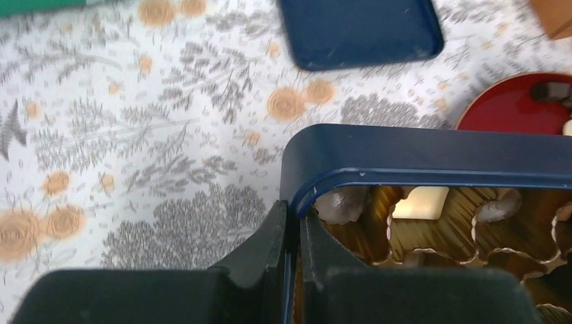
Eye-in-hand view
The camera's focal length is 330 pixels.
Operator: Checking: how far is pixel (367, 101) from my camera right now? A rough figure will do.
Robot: The range from the camera to pixel (367, 101) is 362 millimetres.
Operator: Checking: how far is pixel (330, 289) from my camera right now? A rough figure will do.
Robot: The range from the camera to pixel (330, 289) is 35 millimetres.
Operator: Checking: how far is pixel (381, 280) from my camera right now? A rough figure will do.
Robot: The range from the camera to pixel (381, 280) is 33 millimetres.
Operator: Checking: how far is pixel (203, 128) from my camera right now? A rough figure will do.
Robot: The range from the camera to pixel (203, 128) is 339 millimetres.
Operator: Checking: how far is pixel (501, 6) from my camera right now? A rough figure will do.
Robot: The range from the camera to pixel (501, 6) is 418 millimetres.
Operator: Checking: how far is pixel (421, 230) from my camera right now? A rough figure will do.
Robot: The range from the camera to pixel (421, 230) is 166 millimetres.
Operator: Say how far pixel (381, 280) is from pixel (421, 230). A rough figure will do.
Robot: The straight-line distance between pixel (381, 280) and pixel (421, 230) is 148 millimetres.
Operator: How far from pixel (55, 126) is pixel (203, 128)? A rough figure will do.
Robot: Pixel (203, 128) and pixel (55, 126) are 143 millimetres apart.
